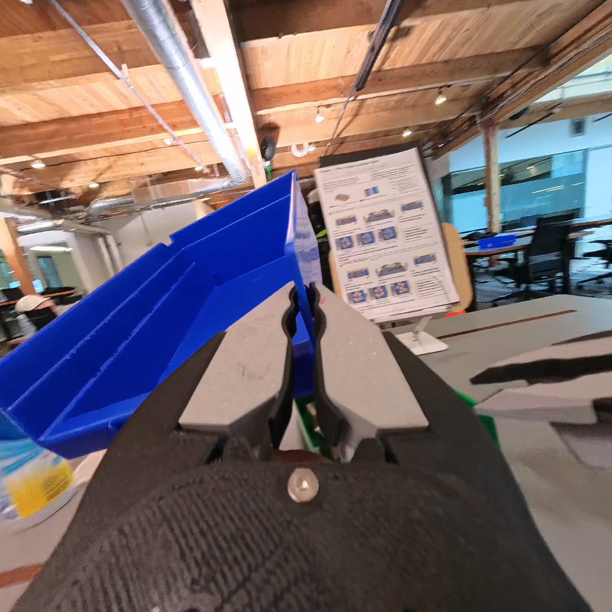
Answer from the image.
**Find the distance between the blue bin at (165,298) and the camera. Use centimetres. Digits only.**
29.0

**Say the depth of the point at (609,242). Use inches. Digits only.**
114.8

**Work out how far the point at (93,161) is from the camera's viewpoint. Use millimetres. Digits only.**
4751

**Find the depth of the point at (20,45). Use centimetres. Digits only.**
235.8

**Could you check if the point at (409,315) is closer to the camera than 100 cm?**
Yes

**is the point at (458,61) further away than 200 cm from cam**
Yes

